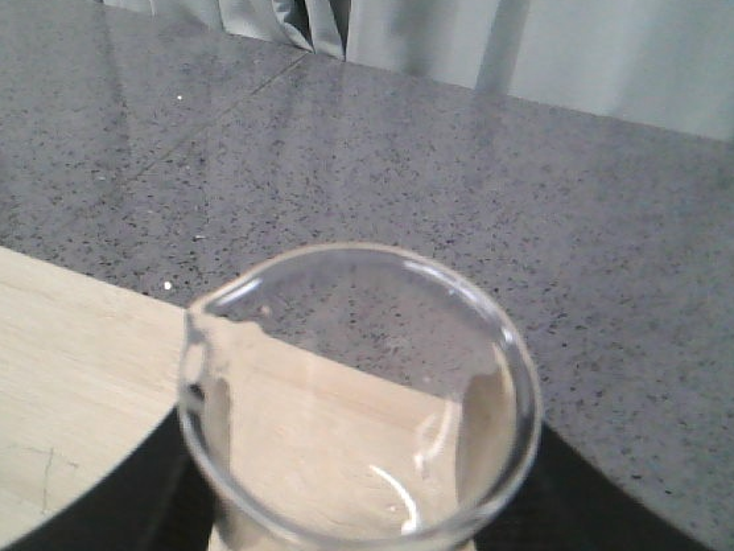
15 cm — is pixel <394, 198> closer than that to the camera? Reply YES or NO. -> NO
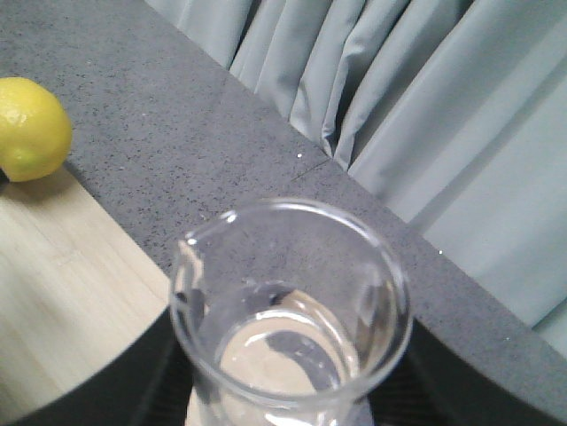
20 cm — is pixel <136, 282> closer than that to the camera? Reply YES or NO. -> NO
